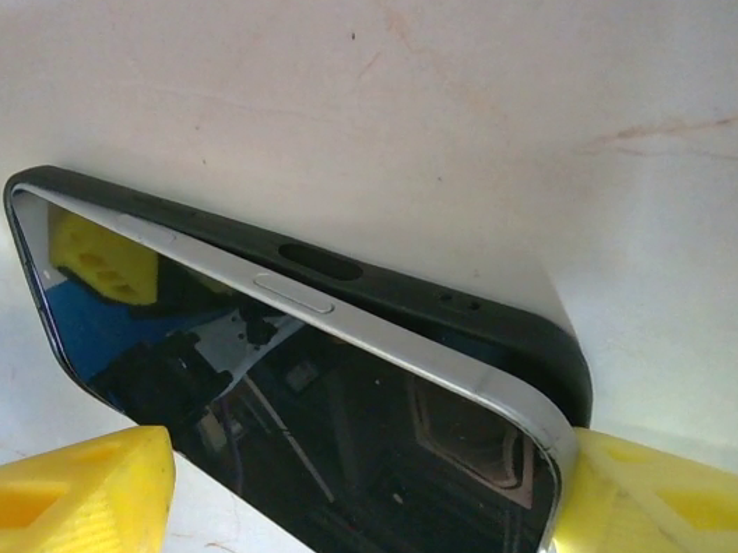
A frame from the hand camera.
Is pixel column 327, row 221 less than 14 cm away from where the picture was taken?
Yes.
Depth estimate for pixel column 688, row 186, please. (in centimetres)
Roughly 7.6 cm.
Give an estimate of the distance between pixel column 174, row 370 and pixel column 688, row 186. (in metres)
Roughly 0.114 m.
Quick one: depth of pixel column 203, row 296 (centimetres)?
Roughly 11.3 cm.
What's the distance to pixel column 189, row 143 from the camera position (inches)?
Roughly 4.7 in.
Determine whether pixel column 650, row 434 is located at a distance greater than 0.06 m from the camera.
Yes.
